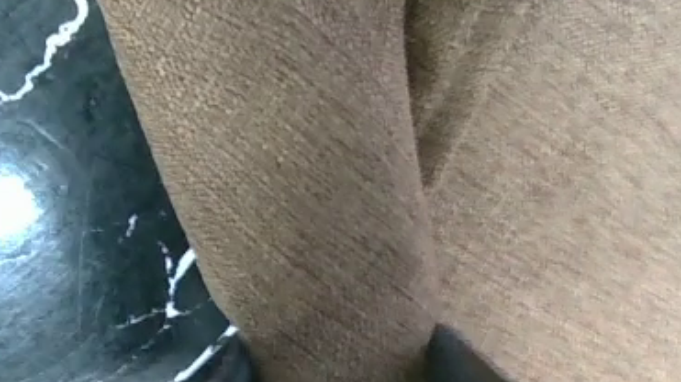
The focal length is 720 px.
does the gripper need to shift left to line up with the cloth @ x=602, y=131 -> No.
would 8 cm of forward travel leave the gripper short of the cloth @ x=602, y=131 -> No.
